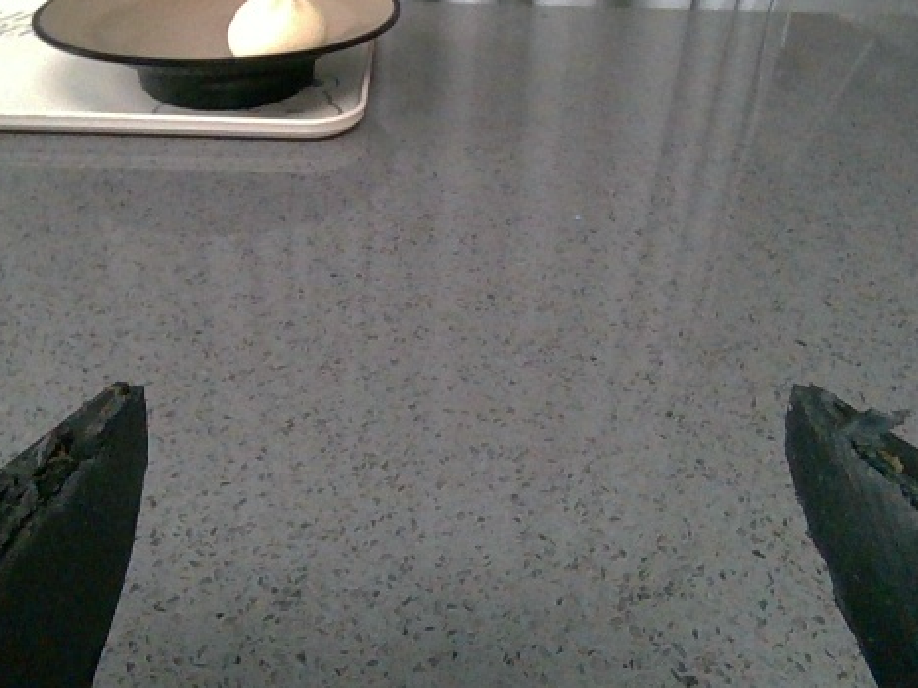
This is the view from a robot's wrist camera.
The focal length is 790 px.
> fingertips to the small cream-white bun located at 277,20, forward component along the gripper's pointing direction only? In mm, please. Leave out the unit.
368
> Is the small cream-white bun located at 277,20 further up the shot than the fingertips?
yes
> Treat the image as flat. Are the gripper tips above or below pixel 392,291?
below
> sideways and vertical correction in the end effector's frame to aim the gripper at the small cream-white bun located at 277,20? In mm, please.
71 left, 50 down
